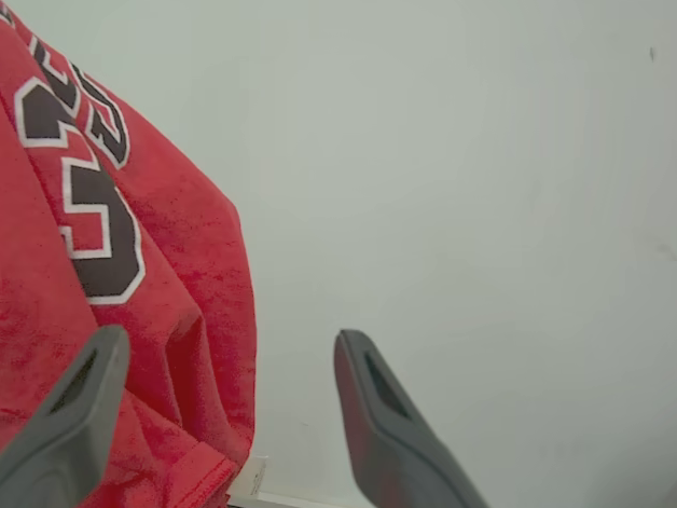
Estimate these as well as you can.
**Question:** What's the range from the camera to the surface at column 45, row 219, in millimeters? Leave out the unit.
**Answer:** 139

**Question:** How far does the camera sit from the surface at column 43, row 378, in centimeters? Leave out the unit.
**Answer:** 12.8

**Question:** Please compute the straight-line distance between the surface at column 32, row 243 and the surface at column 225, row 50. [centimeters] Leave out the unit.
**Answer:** 47.3

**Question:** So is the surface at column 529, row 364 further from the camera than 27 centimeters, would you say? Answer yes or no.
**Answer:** Yes.

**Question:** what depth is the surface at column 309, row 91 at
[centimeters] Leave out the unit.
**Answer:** 55.0

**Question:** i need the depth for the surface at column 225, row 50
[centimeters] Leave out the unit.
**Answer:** 55.6

